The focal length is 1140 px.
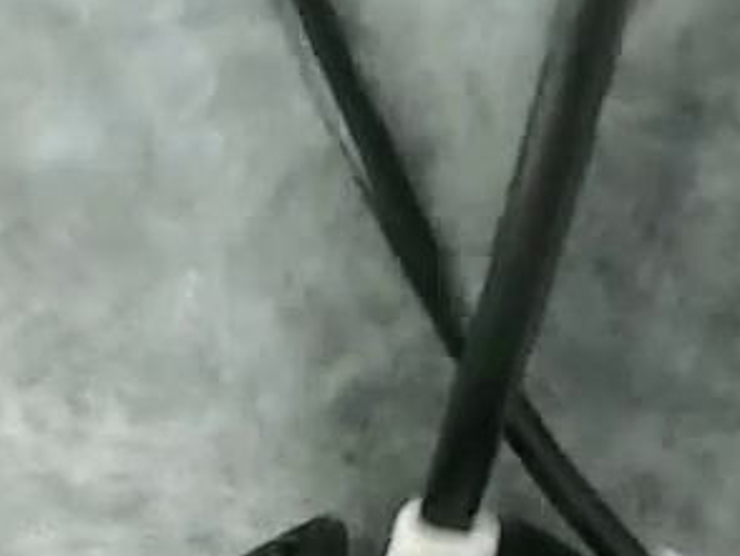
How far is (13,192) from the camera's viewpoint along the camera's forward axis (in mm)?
119

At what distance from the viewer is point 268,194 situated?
0.12 meters

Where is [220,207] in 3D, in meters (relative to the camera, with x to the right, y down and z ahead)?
(-0.015, -0.007, 0.118)

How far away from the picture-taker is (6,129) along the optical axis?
0.381 feet

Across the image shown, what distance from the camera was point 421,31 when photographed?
110 millimetres

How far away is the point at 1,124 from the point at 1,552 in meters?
0.05

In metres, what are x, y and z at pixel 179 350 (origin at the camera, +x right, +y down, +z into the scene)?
(-0.021, 0.008, 0.125)

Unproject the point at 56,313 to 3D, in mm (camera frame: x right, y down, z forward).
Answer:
(-33, 4, 124)

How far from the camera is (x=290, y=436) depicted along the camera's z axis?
0.423ft

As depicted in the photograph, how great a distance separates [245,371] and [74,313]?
1.9cm

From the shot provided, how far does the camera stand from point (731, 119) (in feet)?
0.35

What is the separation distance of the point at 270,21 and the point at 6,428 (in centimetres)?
5.5

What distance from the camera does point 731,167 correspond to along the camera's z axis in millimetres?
110

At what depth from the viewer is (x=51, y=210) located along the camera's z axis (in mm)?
119

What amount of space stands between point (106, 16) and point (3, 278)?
1.19 inches

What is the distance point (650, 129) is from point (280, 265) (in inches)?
1.57

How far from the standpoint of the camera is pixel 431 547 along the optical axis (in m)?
0.11
